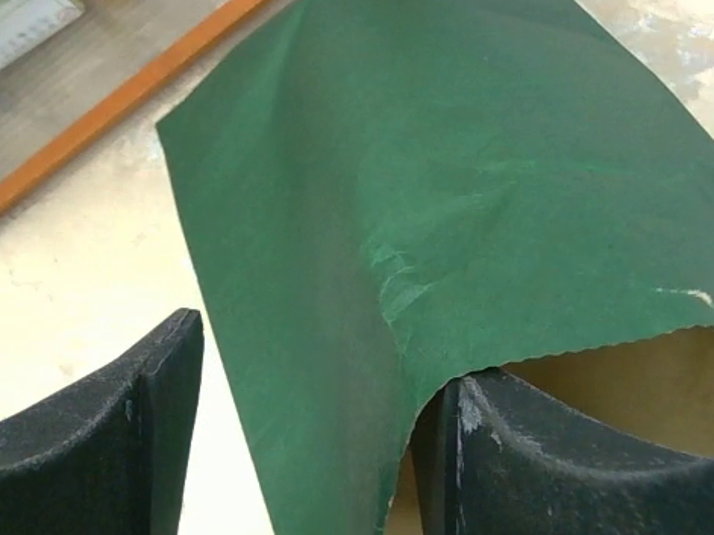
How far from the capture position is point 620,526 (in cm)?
5.3

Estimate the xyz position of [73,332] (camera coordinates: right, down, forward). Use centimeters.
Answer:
(-22.7, 5.2, 50.9)

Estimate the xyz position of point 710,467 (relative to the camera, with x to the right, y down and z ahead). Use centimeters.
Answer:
(2.2, 1.3, 4.3)

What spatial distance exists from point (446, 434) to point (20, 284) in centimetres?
52.0

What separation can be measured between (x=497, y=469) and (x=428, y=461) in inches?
1.68

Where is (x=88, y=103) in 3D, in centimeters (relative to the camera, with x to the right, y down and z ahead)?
(-22.7, -13.9, 53.5)

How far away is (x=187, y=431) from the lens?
5.17 inches

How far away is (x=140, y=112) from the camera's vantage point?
0.522 m

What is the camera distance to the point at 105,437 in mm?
79

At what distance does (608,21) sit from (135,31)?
1.202 feet

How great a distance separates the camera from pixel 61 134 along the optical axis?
1.684 feet

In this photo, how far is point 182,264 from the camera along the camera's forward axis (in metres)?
0.491

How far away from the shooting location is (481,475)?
84 millimetres

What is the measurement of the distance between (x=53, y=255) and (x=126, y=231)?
0.072 metres

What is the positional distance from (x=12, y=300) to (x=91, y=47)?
22.7 cm

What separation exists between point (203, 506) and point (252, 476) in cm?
4.4

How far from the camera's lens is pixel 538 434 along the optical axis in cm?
8.2

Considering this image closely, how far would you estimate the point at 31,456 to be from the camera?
6.6 cm
